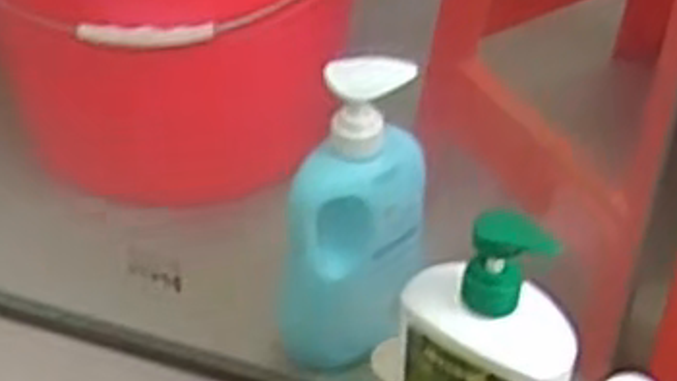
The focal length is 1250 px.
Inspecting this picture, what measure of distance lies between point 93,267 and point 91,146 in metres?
0.12

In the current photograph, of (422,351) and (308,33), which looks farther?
(308,33)

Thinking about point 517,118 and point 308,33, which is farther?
point 308,33

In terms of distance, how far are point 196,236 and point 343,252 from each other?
0.807ft

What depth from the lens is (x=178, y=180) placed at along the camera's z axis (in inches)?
45.34

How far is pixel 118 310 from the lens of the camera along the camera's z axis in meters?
1.16

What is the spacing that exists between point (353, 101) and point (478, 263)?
15.9cm

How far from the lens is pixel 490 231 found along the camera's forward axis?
27.87 inches

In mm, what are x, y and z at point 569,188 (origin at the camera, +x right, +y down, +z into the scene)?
(157, -1, 860)

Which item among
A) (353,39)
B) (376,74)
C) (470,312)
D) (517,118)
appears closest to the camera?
(470,312)

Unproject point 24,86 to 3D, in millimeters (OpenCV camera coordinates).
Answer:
(-278, -93, 1099)

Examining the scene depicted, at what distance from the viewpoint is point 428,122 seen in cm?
104.8

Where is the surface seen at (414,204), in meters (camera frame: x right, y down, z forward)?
(0.054, 0.010, 0.890)

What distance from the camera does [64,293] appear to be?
1.17 metres

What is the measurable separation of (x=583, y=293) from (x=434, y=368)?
15.8cm

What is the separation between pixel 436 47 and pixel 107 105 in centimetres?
30.7

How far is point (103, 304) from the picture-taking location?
116.7 centimetres

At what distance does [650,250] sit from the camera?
73.2 centimetres

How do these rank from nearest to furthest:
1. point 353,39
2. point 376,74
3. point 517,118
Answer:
1. point 376,74
2. point 517,118
3. point 353,39

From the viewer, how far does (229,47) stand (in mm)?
1096

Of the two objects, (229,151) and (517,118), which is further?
(229,151)

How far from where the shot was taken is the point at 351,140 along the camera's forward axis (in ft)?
2.77

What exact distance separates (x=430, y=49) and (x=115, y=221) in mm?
337
